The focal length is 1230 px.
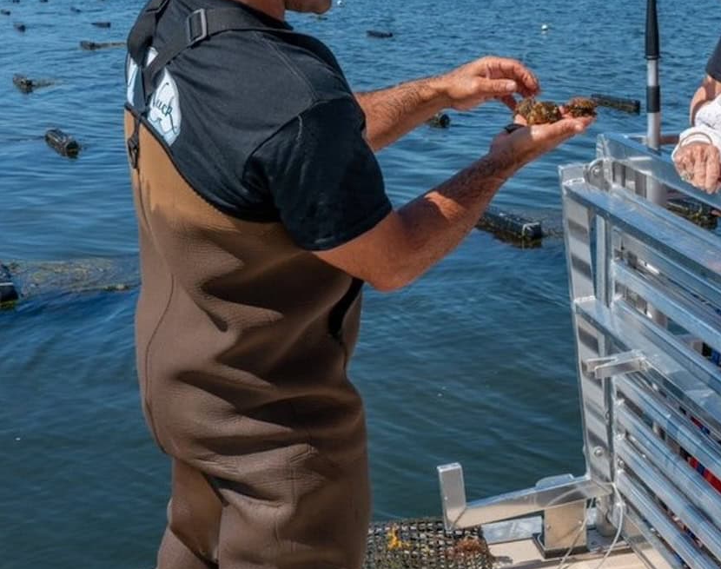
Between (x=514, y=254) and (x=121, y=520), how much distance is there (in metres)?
7.60

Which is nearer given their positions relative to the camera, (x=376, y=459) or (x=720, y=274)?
(x=720, y=274)

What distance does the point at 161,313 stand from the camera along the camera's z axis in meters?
3.08

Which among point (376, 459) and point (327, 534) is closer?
point (327, 534)

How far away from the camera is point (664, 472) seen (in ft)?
13.1

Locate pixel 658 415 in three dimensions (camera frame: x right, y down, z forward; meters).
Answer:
(0.96, 0.42, 3.90)

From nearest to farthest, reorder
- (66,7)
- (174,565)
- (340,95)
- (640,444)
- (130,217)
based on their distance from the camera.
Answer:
(340,95) < (174,565) < (640,444) < (130,217) < (66,7)

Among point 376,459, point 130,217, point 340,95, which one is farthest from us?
point 130,217

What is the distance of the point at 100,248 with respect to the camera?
15465 millimetres

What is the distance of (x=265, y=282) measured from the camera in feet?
9.45

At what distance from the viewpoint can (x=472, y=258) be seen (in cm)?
1472

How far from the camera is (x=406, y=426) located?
9.81m

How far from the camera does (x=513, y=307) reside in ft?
41.6

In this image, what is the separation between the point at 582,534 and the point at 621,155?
1470 millimetres

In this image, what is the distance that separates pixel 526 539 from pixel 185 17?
8.74 feet

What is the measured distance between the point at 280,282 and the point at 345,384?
0.37 m

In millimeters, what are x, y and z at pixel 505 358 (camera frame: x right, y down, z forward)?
(1334, 682, 11296)

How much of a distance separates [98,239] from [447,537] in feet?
38.7

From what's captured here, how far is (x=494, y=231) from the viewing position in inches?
618

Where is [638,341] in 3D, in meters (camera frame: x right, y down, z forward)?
(0.90, 0.19, 3.98)

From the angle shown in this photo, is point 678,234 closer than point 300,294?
No

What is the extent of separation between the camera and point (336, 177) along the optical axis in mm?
2681

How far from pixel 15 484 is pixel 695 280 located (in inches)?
259
